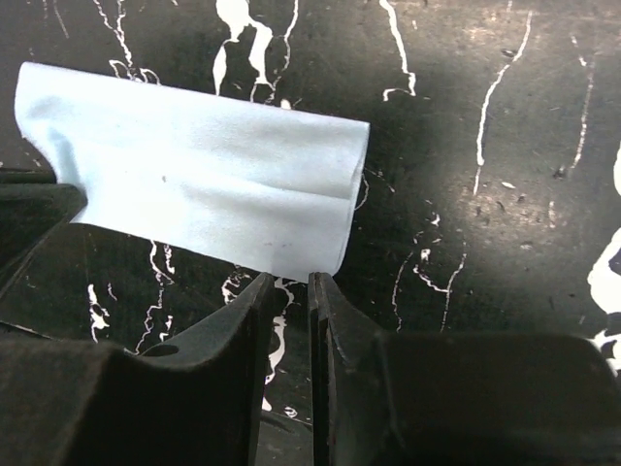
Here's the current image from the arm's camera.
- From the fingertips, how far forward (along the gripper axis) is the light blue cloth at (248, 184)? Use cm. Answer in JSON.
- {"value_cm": 2.5}
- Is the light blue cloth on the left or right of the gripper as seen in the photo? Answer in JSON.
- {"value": "left"}
